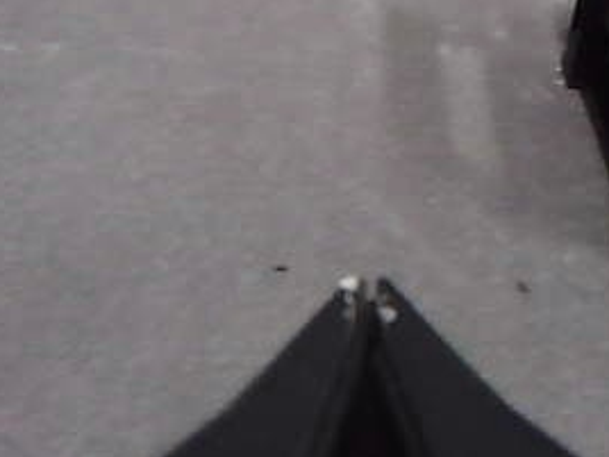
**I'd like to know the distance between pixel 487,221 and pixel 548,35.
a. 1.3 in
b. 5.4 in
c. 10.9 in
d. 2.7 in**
b. 5.4 in

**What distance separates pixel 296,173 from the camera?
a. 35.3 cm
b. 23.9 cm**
a. 35.3 cm

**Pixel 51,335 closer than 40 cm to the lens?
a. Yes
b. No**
a. Yes

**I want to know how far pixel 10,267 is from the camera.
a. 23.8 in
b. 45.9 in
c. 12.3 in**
c. 12.3 in

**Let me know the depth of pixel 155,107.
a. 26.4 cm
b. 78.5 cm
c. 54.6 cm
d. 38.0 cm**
d. 38.0 cm

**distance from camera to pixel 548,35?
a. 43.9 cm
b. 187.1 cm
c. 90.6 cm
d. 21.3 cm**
a. 43.9 cm

